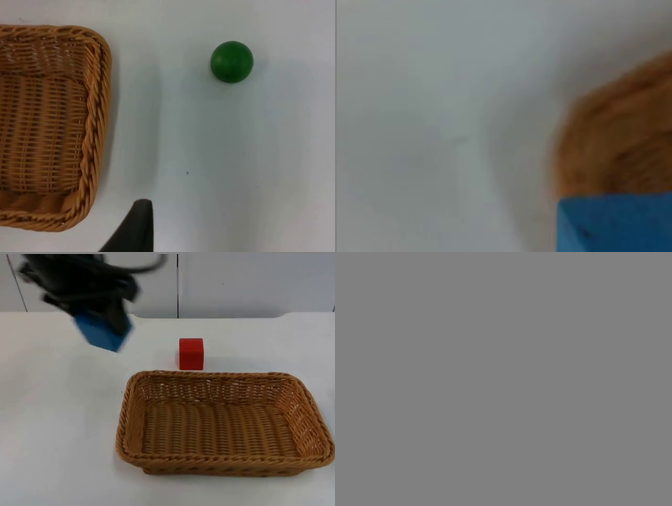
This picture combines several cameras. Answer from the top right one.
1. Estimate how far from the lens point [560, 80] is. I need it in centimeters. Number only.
31.6
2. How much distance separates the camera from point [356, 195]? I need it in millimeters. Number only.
298
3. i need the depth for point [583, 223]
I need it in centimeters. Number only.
11.4
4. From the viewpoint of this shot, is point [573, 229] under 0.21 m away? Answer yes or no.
Yes
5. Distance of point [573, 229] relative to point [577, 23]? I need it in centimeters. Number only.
22.3
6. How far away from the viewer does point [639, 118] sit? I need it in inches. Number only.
11.2
